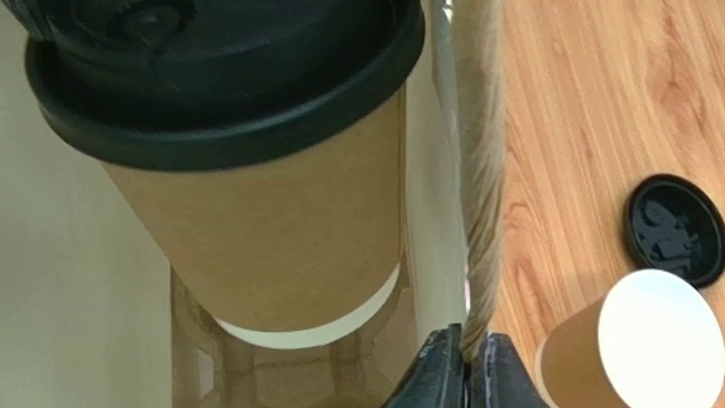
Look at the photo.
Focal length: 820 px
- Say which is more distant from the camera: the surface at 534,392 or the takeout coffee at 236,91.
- the takeout coffee at 236,91
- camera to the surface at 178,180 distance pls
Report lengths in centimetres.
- 17.7 cm
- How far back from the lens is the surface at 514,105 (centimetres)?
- 57.9 cm
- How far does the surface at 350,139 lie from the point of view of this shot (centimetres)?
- 17.7 cm
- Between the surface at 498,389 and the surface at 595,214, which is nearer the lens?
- the surface at 498,389
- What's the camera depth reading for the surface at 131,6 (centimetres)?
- 17.9 cm
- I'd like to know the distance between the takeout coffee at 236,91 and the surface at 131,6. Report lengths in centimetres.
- 3.3 cm
